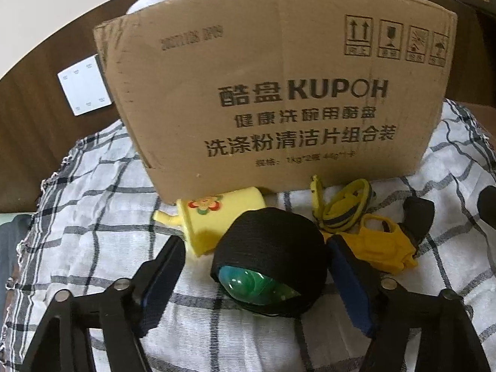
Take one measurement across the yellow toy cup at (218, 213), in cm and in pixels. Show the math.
True size ≈ 5.8 cm
Opposite edges: (182, 232), (260, 192)
Size in pixels = √((260 − 182)² + (232 − 192)²) = 88 px
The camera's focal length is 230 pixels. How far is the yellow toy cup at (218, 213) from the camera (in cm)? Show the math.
Depth = focal length × true size ÷ size in pixels = 230 × 5.8 ÷ 88 = 15.2 cm
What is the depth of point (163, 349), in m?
0.107
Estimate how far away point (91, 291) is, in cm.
13.4
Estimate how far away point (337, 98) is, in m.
0.126
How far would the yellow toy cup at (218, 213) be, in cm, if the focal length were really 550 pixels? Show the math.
Depth = focal length × true size ÷ size in pixels = 550 × 5.8 ÷ 88 = 36.2 cm
